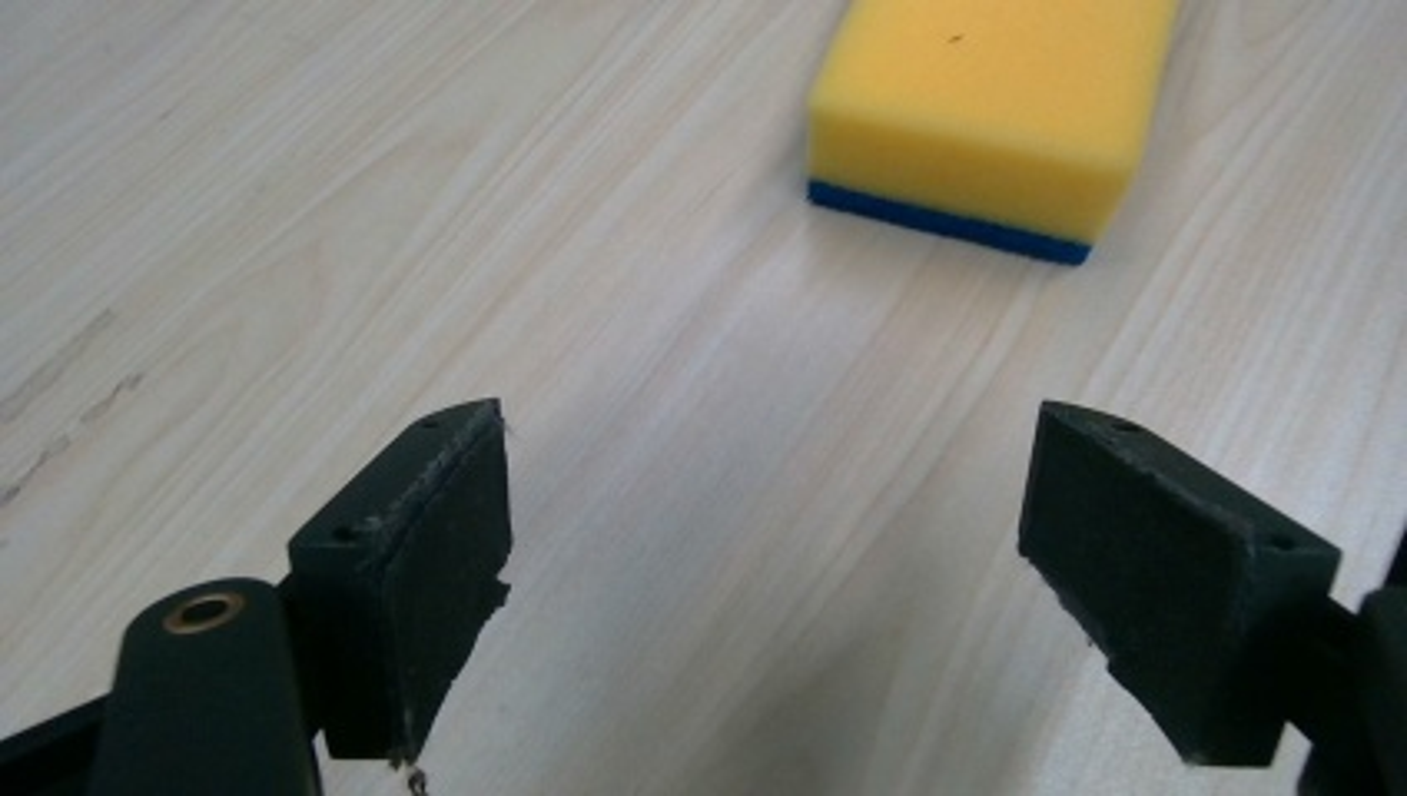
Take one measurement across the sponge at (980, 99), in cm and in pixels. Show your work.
Actual span ≈ 6.6 cm
Opposite edges: (829, 63), (1142, 138)
Span in the image = sqrt((1142 - 829)^2 + (138 - 63)^2) = 322 px
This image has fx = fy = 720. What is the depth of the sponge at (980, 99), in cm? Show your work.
Distance from the camera = focal length * actual span / span in the image = 720 * 6.6 / 322 = 14.8 cm
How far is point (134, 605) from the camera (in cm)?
16.6
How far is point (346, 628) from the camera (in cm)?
6.6
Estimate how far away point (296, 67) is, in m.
0.240
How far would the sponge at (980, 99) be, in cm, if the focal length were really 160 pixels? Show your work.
Distance from the camera = focal length * actual span / span in the image = 160 * 6.6 / 322 = 3.3 cm
